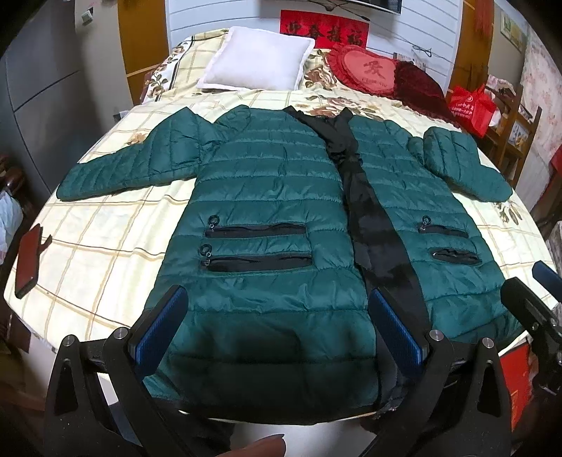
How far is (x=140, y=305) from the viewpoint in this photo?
18.9 centimetres

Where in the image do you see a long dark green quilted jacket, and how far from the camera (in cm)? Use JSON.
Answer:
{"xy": [266, 196], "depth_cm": 26.0}

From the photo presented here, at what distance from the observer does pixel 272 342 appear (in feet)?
0.49

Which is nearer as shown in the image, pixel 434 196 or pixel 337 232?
pixel 337 232

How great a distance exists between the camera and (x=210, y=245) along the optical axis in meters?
0.21

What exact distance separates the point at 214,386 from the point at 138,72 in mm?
1515

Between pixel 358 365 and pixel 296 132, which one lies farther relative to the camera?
pixel 296 132

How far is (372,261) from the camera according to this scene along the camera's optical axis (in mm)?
205

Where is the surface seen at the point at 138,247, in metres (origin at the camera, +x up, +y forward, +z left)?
(-0.023, 0.235, 0.178)

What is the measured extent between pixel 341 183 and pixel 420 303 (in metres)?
0.19

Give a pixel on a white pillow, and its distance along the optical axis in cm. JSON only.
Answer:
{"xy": [256, 59], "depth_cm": 64.5}

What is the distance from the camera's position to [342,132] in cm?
38.3

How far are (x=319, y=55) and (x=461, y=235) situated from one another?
109.0 cm

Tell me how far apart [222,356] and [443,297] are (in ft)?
0.71

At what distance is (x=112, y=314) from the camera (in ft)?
0.58

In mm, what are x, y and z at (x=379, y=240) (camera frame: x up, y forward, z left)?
(-12, 220, -111)

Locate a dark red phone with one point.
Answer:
(30, 260)

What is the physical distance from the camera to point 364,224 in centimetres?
23.9

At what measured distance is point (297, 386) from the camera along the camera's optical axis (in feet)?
0.42

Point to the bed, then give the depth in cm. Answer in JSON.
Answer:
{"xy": [98, 253], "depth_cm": 22.5}

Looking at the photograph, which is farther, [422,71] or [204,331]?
[422,71]
